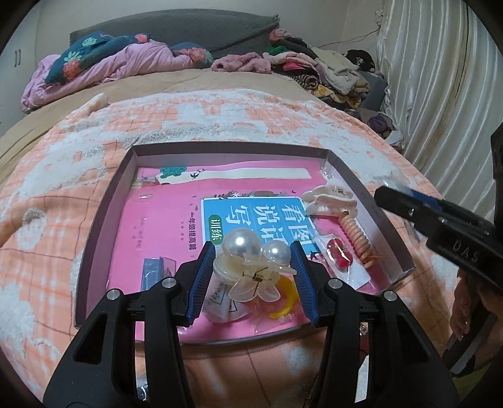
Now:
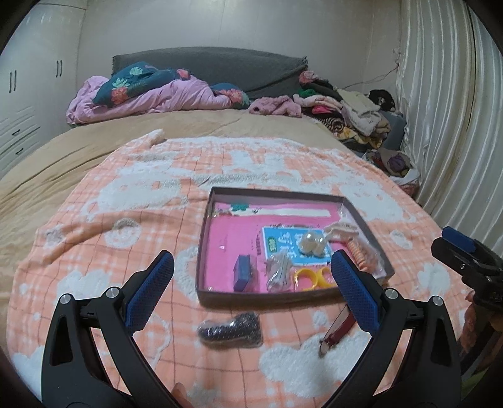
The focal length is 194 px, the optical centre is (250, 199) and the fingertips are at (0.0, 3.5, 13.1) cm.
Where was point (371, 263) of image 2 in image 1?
[379, 250]
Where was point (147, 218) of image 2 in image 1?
[51, 204]
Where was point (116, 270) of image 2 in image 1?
[24, 281]
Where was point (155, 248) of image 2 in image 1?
[56, 246]
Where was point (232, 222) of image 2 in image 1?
[157, 196]
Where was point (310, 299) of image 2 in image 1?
[284, 333]
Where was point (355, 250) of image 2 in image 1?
[354, 231]
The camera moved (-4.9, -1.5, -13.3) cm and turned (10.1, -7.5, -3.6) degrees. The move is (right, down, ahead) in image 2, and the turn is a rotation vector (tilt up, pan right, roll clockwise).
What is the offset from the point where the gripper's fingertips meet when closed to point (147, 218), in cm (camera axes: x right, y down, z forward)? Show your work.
In image 1: (51, 204)
Lens distortion: too large to triangulate
Estimated depth ≈ 30.9 cm
Right of the camera ≈ -18.3 cm
Down from the camera ≈ 3.3 cm
From the fingertips = (right, down, depth) − fingertips = (-18.3, 3.3, 30.9) − (0.0, 3.5, 13.1) = (-18.3, -0.2, 17.8) cm
Would the fingertips close on that exact spot? no
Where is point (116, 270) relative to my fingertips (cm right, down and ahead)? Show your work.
In image 1: (24, 281)
Lens distortion: too large to triangulate
Estimated depth ≈ 22.8 cm
Right of the camera ≈ -20.4 cm
Down from the camera ≈ 10.7 cm
From the fingertips = (right, down, depth) − fingertips = (-20.4, 10.7, 22.8) − (0.0, 3.5, 13.1) = (-20.4, 7.2, 9.7) cm
Would the fingertips close on that exact spot? no
